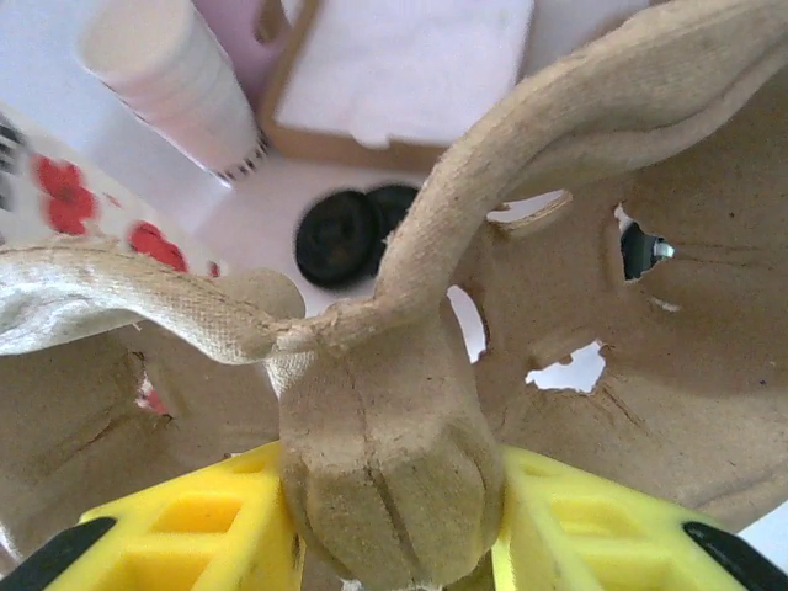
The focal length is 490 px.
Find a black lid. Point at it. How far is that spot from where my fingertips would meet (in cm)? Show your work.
Where the fingertips would meet: at (398, 468), depth: about 9.4 cm
Black lid: at (340, 234), depth: about 39.0 cm
Forward = object depth - fingertip depth = 39.0 - 9.4 = 29.6 cm
Right of the fingertips: about -4.3 cm
Down from the fingertips: about -8.3 cm
Distance = sqrt(forward^2 + right^2 + down^2) = sqrt(29.6^2 + (-4.3)^2 + (-8.3)^2) = 31.0 cm
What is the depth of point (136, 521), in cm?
6.4
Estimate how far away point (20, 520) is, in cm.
10.4
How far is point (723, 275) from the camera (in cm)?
11.4
